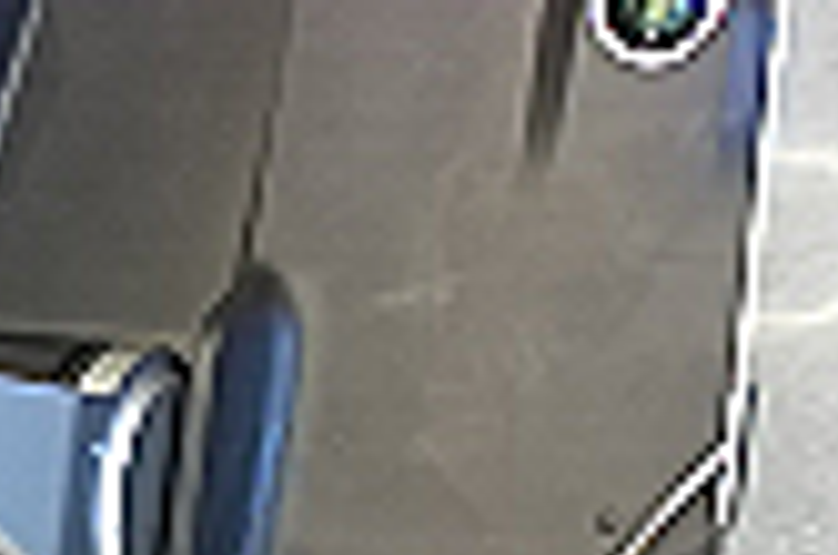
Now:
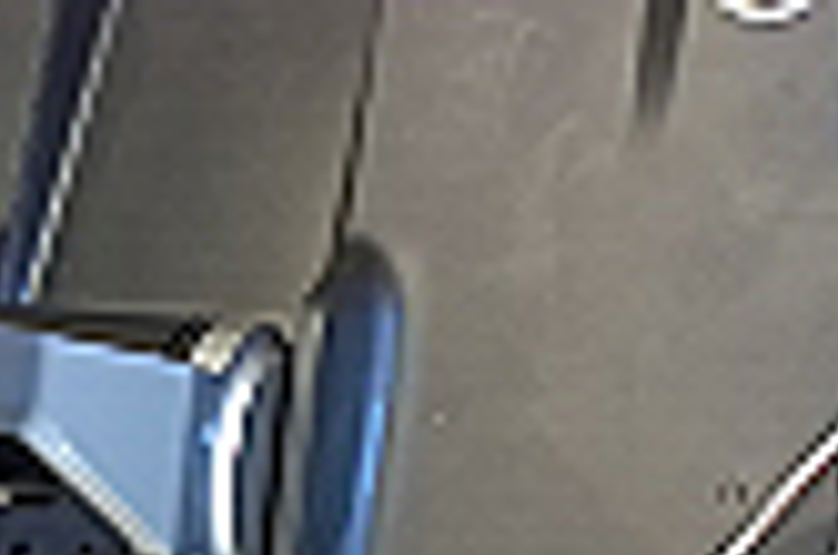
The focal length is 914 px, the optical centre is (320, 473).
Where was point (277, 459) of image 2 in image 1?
[169, 482]
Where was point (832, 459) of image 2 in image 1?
[701, 489]
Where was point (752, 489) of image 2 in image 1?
[626, 517]
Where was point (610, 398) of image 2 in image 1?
[496, 427]
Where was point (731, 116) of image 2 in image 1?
[615, 157]
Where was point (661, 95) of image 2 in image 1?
[549, 135]
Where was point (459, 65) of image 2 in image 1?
[360, 98]
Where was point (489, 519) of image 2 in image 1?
[378, 543]
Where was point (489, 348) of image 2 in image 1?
[382, 375]
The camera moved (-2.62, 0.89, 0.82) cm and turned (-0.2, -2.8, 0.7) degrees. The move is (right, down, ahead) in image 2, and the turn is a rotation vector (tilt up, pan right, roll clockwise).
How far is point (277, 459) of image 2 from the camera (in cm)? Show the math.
In image 1: (169, 482)
Lens distortion: small
With the camera's turn undone = (169, 482) rotated by (0.2, 2.8, -0.7) degrees = (215, 480)
Parallax in x = 215 - 277 = -62 px
Pixels from centre = 215 - 320 = -105 px
Depth = (focal length * move right - pixels from centre * move ahead) / parallax = (914 * (-2.62) - (-105) * 0.82) / (-62) = (-2394.68 - (-86.1)) / (-62) = -2308.58 / (-62) = 37.2 cm
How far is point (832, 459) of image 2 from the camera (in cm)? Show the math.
In image 1: (701, 489)
Lens distortion: small
With the camera's turn undone = (701, 489) rotated by (0.2, 2.8, -0.7) degrees = (755, 481)
Parallax in x = 755 - 832 = -77 px
Pixels from centre = 755 - 320 = 435 px
Depth = (focal length * move right - pixels from centre * move ahead) / parallax = (914 * (-2.62) - 435 * 0.82) / (-77) = (-2394.68 - 356.7) / (-77) = -2751.38 / (-77) = 35.7 cm
